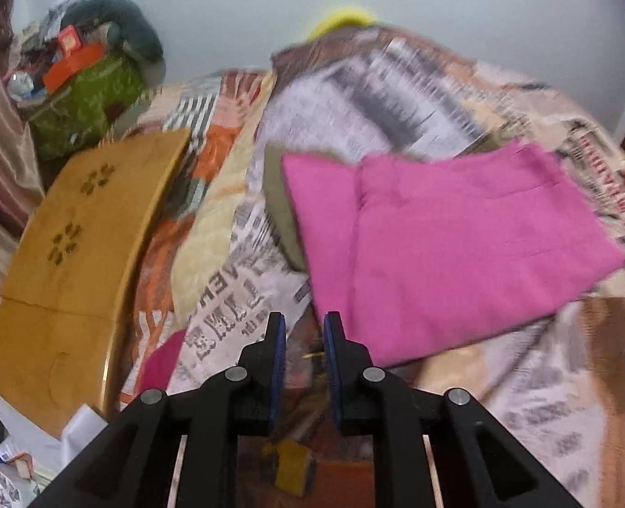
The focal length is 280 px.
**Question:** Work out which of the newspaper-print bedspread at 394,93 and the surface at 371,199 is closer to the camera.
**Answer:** The surface at 371,199 sits closer.

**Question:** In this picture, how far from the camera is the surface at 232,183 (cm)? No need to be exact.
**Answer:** Looks like 31 centimeters.

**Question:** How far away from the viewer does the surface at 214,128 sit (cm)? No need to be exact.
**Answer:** 52 centimeters or so.

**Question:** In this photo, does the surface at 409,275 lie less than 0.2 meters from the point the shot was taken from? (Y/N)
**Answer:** Y

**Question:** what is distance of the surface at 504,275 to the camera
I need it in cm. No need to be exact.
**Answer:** The camera is 15 centimeters from the surface at 504,275.

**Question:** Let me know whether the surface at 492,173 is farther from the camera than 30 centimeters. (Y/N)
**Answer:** N

